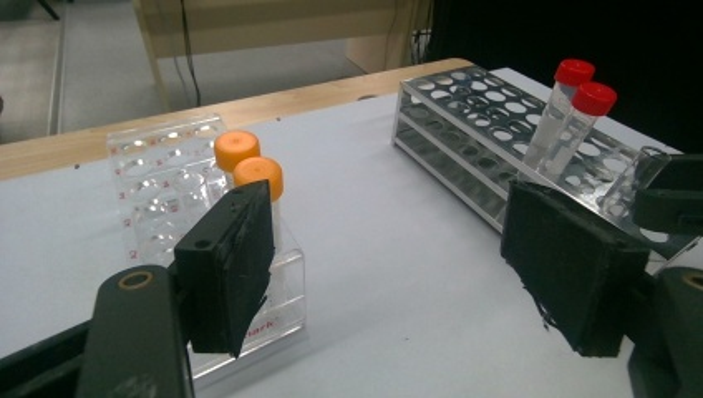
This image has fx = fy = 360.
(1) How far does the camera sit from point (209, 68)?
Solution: The depth is 2.075 m.
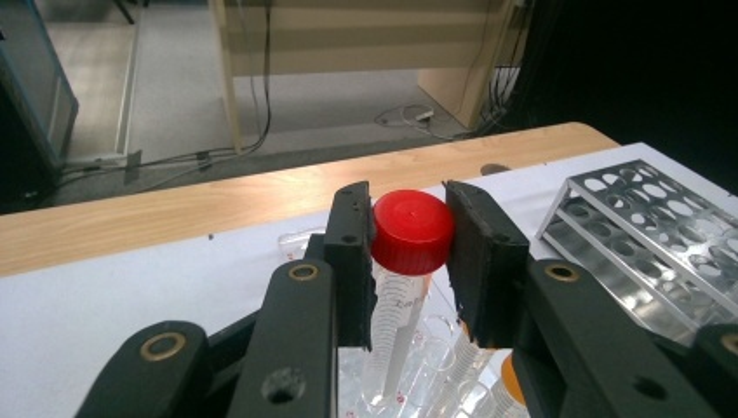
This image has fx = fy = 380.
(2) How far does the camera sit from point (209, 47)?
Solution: The depth is 2.493 m.
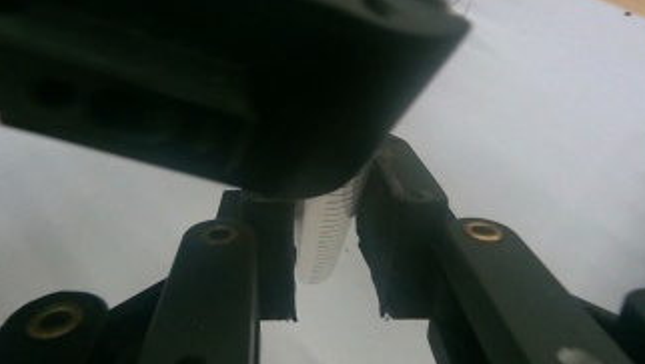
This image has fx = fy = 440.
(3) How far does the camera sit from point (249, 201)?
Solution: The depth is 0.087 m.
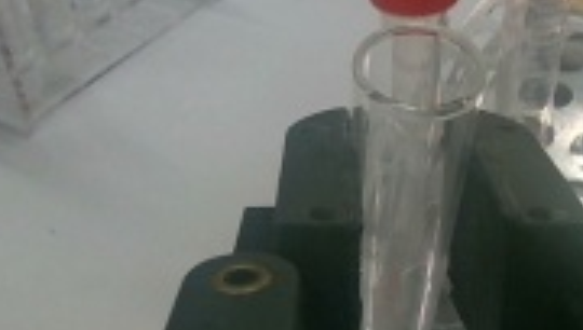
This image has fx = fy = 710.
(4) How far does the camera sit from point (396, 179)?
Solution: The depth is 0.085 m.
